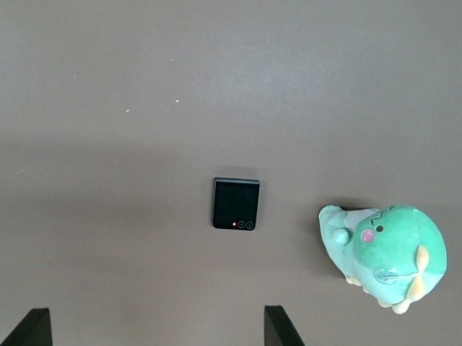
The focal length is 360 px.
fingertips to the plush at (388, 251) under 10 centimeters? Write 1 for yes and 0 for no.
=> 0
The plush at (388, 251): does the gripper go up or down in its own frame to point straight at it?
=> down
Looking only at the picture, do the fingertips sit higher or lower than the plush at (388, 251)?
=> lower
